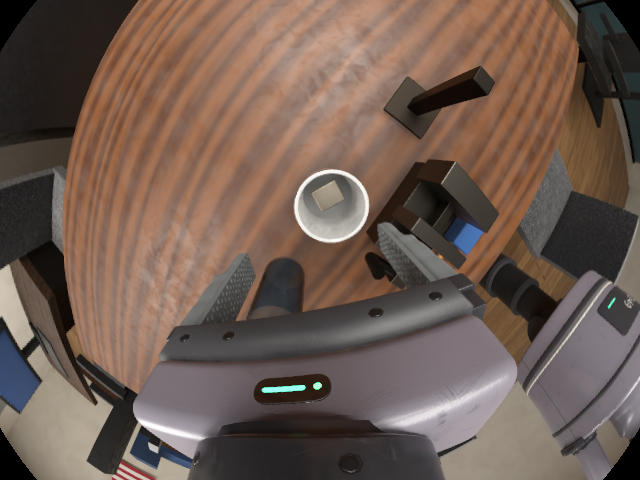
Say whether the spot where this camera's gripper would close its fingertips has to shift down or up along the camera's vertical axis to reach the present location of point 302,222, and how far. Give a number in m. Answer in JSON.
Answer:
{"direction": "up", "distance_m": 0.031}

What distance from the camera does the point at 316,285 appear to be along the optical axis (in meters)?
0.413

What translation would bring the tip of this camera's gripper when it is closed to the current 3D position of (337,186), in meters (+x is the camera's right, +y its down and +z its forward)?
(0.030, -0.086, 0.129)

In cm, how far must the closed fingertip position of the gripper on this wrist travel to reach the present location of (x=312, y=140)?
21.3

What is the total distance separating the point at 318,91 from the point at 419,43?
0.699ft

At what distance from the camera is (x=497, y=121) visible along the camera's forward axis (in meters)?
0.302

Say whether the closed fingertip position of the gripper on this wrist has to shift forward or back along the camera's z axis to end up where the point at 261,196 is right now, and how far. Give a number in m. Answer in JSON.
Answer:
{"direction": "forward", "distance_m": 0.166}

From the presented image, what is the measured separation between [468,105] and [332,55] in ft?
0.848

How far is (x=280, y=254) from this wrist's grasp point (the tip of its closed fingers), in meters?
0.214

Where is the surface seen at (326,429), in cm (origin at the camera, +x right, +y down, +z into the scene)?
(0.1, 3.5, 3.1)

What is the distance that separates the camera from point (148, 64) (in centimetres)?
24.2

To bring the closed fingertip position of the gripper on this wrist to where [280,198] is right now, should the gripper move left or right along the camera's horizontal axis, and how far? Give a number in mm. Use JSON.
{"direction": "left", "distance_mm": 59}

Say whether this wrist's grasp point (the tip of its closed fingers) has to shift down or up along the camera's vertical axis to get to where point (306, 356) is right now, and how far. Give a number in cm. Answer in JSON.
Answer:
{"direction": "down", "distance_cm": 2.2}

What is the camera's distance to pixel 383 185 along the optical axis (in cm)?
35.0

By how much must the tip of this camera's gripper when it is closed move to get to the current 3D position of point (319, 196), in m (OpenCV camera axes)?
(0.004, -0.072, 0.133)

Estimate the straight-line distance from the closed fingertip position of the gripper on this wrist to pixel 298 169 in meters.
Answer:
0.196

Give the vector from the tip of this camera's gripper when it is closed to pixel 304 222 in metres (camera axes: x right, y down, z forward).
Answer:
(-0.015, -0.032, 0.099)

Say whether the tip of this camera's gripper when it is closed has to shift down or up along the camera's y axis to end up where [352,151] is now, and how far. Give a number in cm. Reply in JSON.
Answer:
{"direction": "up", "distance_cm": 14.8}

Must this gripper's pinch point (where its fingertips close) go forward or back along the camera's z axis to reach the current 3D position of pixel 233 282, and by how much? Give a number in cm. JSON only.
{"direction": "back", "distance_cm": 4.0}

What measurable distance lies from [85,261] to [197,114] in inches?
21.51
